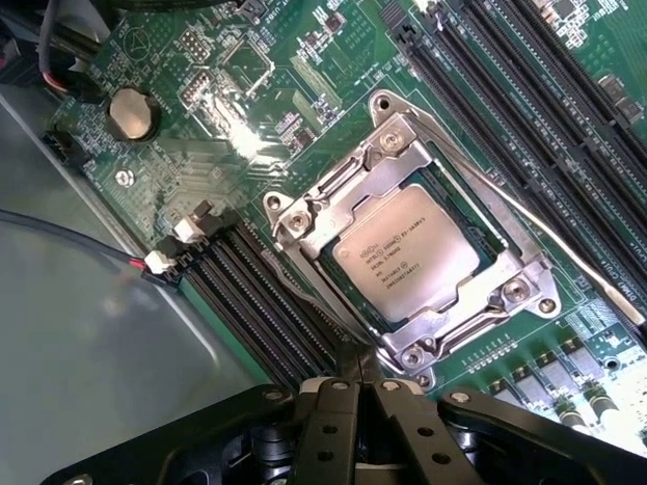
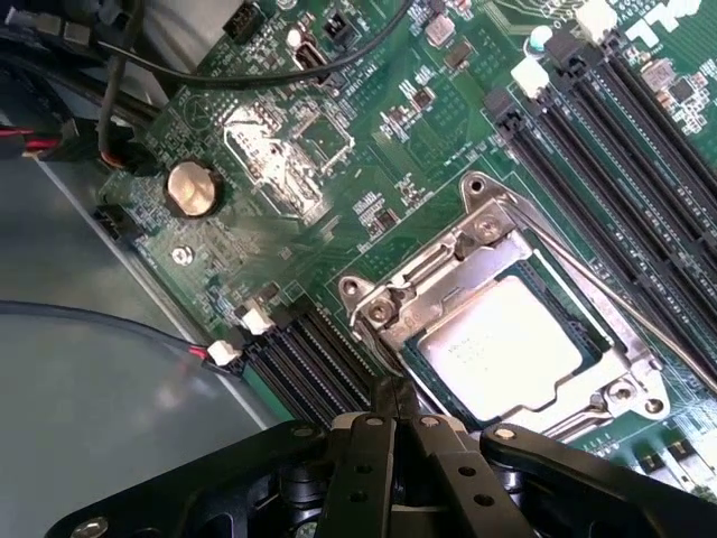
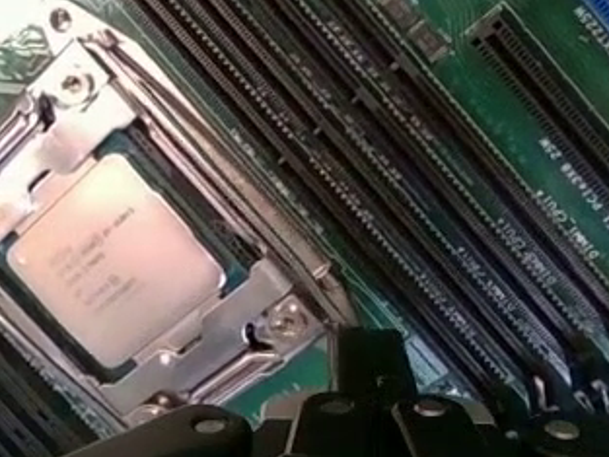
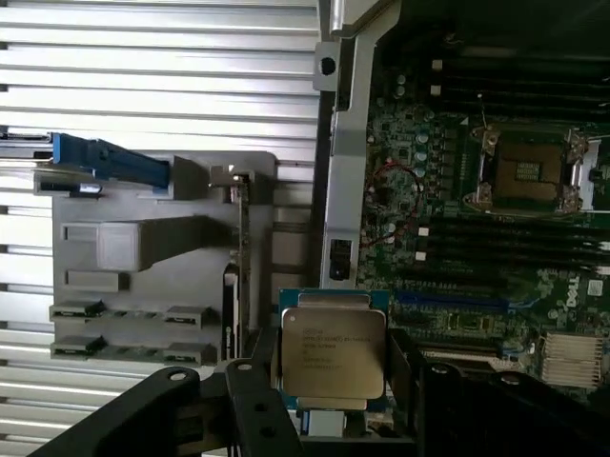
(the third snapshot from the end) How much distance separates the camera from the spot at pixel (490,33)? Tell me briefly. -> The depth is 135 mm.
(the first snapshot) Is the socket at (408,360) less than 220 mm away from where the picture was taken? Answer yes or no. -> yes
